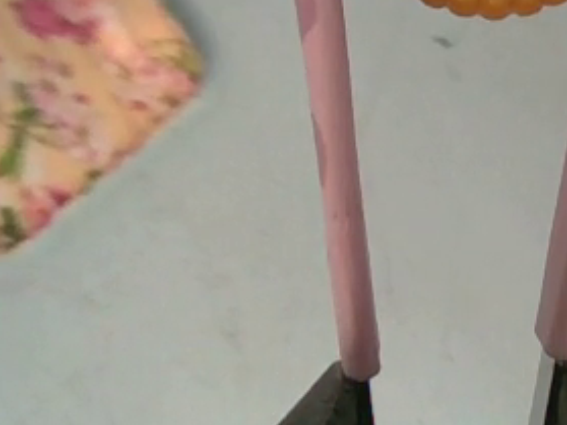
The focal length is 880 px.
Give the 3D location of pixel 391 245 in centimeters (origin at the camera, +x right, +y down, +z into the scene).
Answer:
(6.4, 1.9, 52.0)

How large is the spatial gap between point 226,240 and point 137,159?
80mm

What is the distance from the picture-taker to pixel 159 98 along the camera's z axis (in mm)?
579

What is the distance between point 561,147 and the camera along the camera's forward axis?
1.532 ft

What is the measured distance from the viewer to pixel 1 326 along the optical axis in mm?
662

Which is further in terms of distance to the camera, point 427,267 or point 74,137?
point 74,137

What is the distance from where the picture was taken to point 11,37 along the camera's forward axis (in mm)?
624

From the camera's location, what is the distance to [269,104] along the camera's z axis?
54.8 cm

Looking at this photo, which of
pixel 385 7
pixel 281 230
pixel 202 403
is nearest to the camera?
pixel 385 7

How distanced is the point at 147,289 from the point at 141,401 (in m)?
0.078

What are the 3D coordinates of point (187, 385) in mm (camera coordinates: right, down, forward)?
(-61, 114, 596)

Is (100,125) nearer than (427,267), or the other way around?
(427,267)

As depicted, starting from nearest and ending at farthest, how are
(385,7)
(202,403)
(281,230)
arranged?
(385,7) → (281,230) → (202,403)

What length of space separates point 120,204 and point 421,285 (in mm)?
211

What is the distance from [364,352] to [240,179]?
0.414 m

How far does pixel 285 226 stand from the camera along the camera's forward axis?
55.1 centimetres

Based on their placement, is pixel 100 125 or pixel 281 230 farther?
pixel 100 125

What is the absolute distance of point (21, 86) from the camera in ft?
2.052

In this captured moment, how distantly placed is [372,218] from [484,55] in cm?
11.6

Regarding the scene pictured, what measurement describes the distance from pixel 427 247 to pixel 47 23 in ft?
0.946

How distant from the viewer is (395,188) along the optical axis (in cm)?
51.5

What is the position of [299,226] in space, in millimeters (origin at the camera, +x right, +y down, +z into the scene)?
(12, 9, 546)

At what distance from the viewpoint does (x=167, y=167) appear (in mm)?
585
